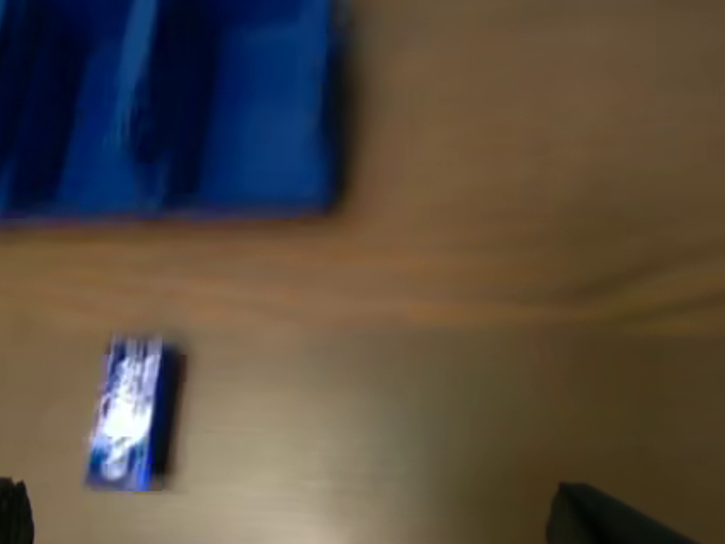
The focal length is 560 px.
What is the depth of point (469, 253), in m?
0.30
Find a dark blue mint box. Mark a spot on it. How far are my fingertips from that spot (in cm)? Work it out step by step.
Where the fingertips would meet: at (297, 483), depth ≈ 9.9 cm
Dark blue mint box: at (133, 427), depth ≈ 28.3 cm
Ahead = object depth − fingertip depth = 28.3 − 9.9 = 18.4 cm
Right of the fingertips ≈ -8.2 cm
Down from the fingertips ≈ 2.8 cm
Total distance = √(ahead² + right² + down²) = √(18.4² + (-8.2)² + 2.8²) = 20.3 cm
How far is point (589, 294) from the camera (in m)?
0.28
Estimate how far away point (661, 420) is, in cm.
25.6
